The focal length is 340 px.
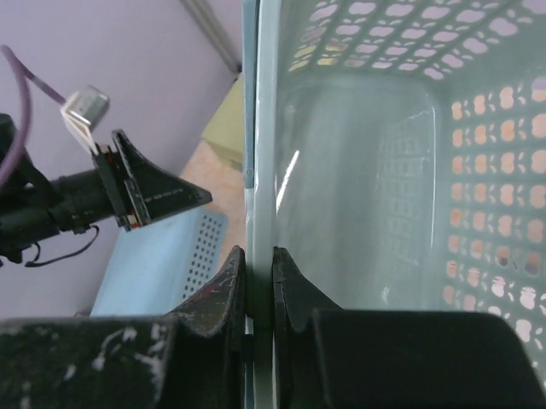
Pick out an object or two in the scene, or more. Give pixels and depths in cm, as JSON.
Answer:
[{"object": "basket wall", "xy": [367, 196], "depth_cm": 28.4}]

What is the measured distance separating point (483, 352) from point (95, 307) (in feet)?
2.342

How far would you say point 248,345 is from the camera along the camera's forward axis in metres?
0.111

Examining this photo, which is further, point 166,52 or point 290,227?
point 166,52

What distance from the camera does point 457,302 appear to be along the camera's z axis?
0.263 metres

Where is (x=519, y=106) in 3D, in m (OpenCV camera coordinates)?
(0.162, -0.066, 0.216)

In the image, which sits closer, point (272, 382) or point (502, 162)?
point (272, 382)

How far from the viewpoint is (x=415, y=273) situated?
28.8 cm

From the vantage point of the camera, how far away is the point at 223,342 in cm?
5.7

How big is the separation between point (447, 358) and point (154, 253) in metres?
0.634

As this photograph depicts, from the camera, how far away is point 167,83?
77.0 centimetres

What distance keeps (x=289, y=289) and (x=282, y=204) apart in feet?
0.610

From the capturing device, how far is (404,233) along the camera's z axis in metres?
0.287

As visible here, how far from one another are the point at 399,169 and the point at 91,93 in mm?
317

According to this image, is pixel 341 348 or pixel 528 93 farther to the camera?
pixel 528 93

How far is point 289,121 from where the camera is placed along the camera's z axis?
0.270 m

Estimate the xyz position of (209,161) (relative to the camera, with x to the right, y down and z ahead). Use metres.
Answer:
(-0.146, -0.106, 0.771)

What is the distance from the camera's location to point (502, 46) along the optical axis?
20.8 cm
